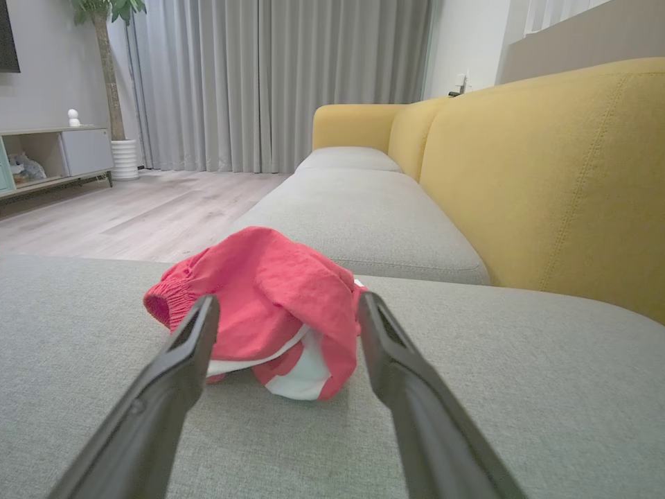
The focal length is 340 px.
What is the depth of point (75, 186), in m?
2.965
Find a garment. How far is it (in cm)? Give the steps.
Location: (262, 292)
Edge pixels: (242, 369), (270, 229)
Apparent size = sqrt((270 - 242)^2 + (369 - 229)^2) = 143 px
Real size ≈ 10.0 cm
Depth = focal length * real size / apparent size = 340 * 10.0 / 143 = 23.8 cm
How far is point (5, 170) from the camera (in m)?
1.982
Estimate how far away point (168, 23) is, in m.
3.296
